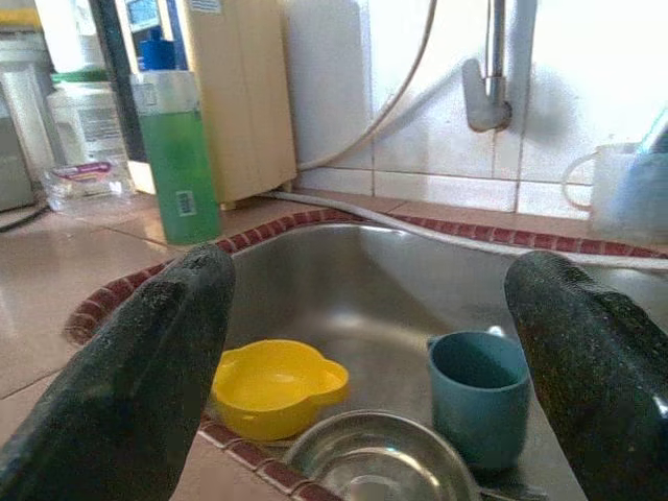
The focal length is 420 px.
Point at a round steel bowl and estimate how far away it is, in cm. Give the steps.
Location: (382, 460)
Endpoints: (285, 455), (458, 455)
Size in pixels = 458 - 285 = 173 px
Physical size: about 13.6 cm
Depth = focal length * physical size / size in pixels = 420 * 13.6 / 173 = 33.0 cm
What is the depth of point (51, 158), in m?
0.777
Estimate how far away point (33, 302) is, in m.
0.335
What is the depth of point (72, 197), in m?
0.591
